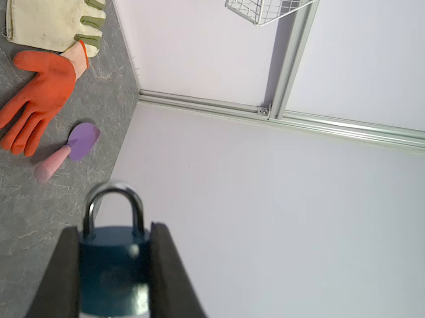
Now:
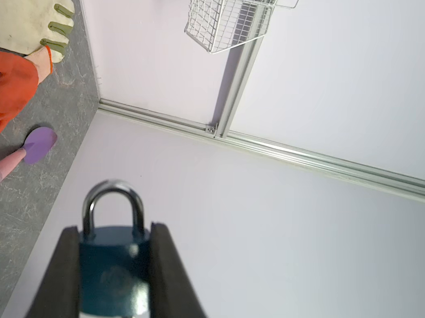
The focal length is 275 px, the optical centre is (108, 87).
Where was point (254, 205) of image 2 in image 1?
[323, 191]
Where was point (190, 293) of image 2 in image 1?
on the gripper
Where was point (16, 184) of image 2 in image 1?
[64, 180]
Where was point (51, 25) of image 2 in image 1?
[83, 19]
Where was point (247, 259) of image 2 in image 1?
[319, 249]
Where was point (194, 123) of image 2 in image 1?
[244, 105]
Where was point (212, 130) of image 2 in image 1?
[265, 111]
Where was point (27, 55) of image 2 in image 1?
[63, 53]
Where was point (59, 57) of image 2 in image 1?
[94, 51]
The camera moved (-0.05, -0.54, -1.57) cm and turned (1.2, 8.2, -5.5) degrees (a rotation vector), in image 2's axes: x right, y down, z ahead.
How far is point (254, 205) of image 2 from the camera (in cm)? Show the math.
Same point in image 1: (323, 191)
Lens distortion: small, but non-square pixels can throw off triangulation
Depth ≈ 72.6 cm
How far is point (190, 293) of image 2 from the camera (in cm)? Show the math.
Same point in image 1: it moves with the camera, so can't triangulate
Depth ≈ 6.7 cm
